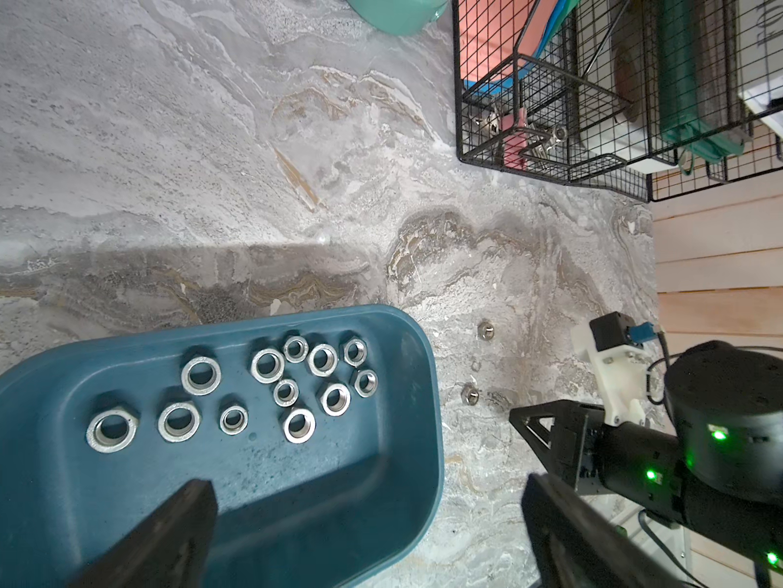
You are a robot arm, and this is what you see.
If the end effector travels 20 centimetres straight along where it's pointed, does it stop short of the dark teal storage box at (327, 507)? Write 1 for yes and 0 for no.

0

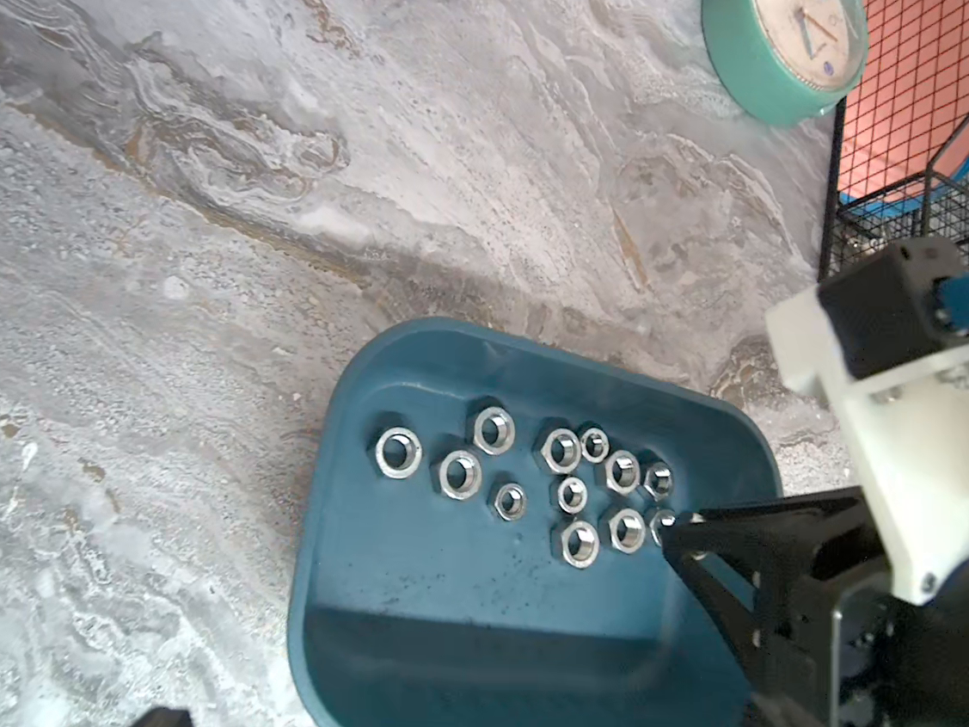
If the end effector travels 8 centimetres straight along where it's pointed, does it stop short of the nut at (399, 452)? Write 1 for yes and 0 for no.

1

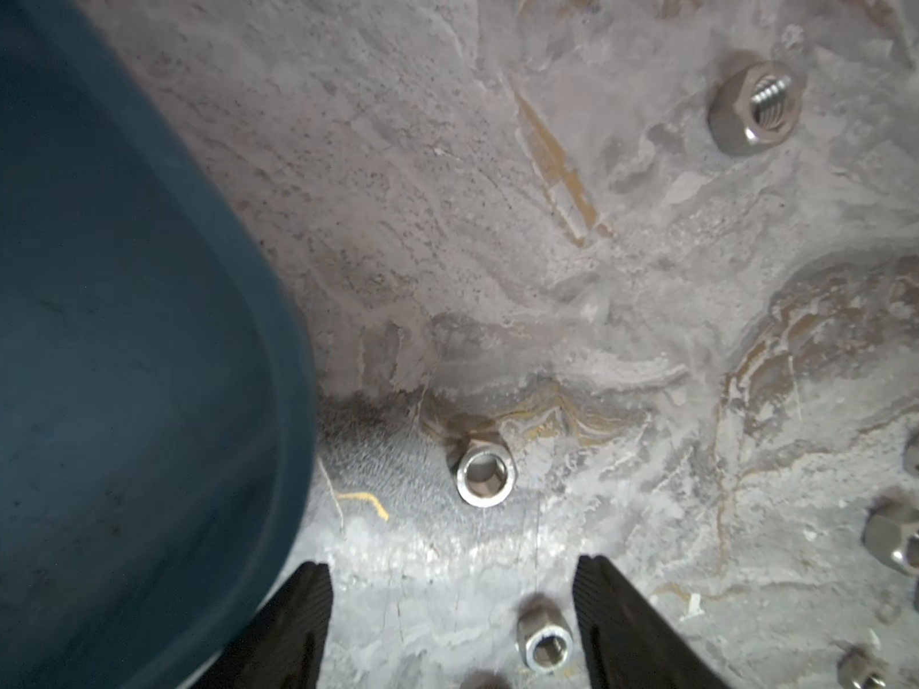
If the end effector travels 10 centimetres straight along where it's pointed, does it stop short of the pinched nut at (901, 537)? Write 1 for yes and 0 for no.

0

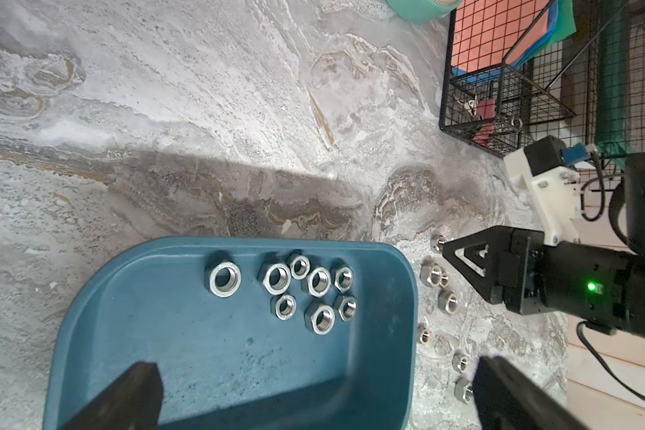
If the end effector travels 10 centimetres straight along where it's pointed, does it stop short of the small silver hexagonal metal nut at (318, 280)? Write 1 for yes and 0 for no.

1

